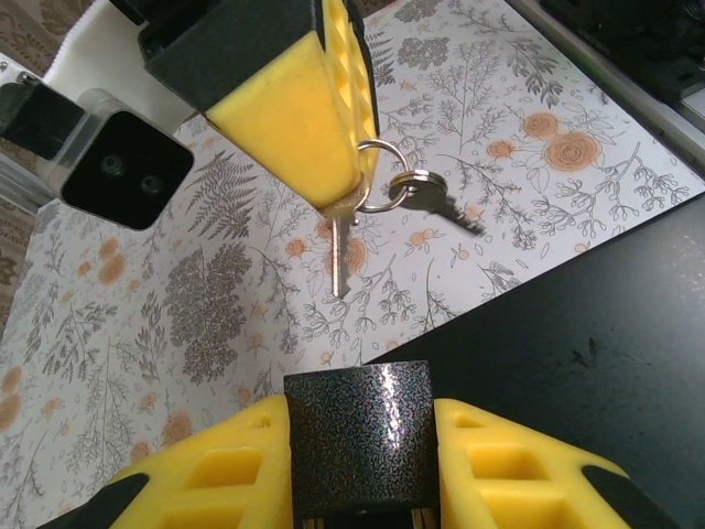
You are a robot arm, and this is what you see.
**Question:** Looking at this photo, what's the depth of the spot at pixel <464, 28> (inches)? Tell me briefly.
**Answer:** 18.4 in, roughly.

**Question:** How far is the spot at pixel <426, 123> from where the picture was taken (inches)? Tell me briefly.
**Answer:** About 16.4 in from the camera.

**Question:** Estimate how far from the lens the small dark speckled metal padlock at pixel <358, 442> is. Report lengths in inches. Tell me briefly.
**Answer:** It's about 3.3 in away.

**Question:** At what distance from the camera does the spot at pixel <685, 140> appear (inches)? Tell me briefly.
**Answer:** 12.1 in.

